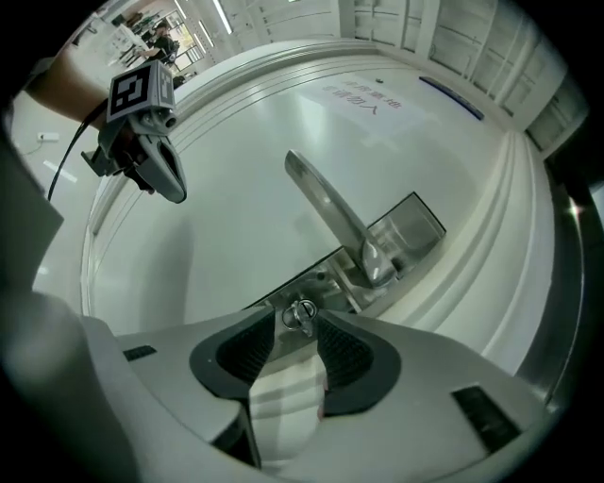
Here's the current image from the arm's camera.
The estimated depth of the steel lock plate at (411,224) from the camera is 15.1 cm.
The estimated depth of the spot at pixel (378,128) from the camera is 20.5 cm.
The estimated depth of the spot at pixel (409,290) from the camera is 13.1 cm.
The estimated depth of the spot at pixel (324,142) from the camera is 21.0 cm.
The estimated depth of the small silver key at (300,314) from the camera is 14.2 cm.
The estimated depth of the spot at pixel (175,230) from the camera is 21.1 cm.
